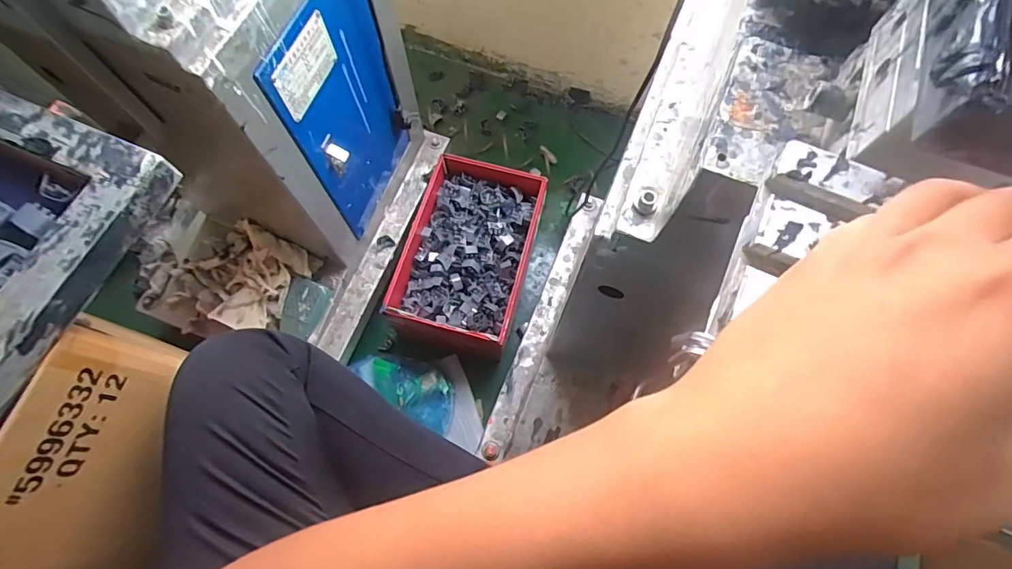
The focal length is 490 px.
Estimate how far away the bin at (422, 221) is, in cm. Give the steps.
Edges: (489, 162), (437, 346)
Actual span ≈ 39.3 cm
Span in the image = √((489 - 437)² + (346 - 162)²) = 191 px
Depth = focal length · actual span / span in the image = 490 · 39.3 / 191 = 100.8 cm
